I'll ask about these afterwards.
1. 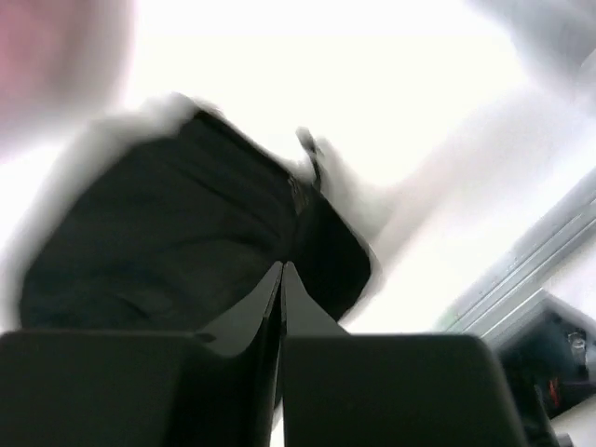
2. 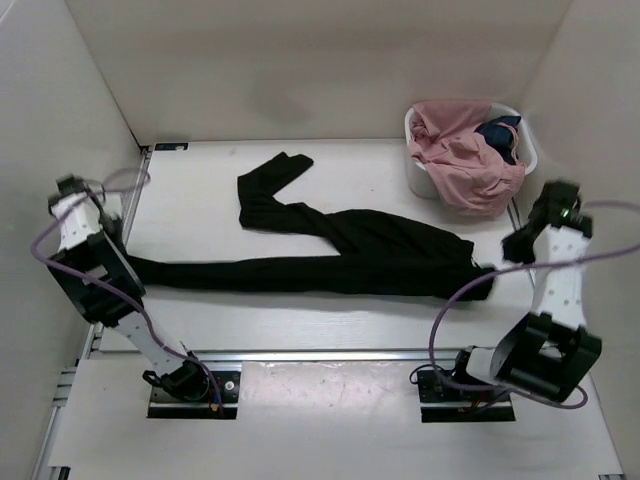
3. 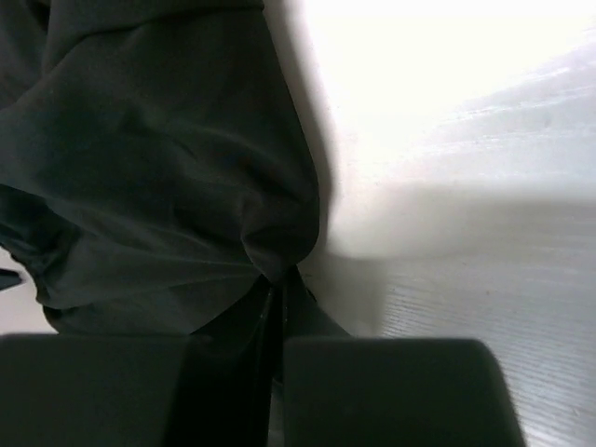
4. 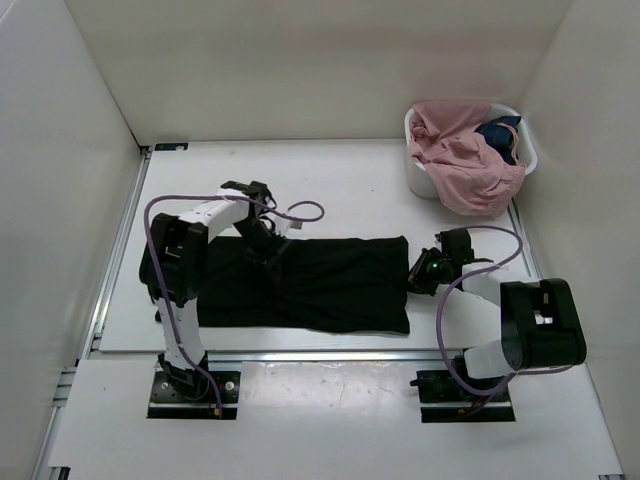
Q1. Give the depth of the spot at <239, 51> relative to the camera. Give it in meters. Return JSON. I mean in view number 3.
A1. {"answer_m": 0.102}

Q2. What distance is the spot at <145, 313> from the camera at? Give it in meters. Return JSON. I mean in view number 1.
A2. {"answer_m": 0.341}

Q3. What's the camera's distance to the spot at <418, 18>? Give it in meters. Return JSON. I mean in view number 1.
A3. {"answer_m": 0.222}

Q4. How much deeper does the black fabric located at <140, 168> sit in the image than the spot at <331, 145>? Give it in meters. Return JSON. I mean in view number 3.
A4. {"answer_m": 0.039}

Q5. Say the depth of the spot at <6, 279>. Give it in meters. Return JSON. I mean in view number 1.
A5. {"answer_m": 0.374}

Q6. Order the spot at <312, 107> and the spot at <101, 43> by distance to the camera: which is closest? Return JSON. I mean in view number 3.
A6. {"answer": "spot at <312, 107>"}

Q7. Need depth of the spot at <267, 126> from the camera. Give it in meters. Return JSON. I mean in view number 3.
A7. {"answer_m": 0.108}

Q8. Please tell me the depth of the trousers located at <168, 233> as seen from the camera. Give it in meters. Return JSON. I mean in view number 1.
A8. {"answer_m": 0.318}

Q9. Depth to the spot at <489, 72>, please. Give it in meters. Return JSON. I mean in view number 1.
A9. {"answer_m": 0.228}

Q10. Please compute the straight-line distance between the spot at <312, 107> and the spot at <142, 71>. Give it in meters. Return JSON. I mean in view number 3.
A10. {"answer_m": 0.059}

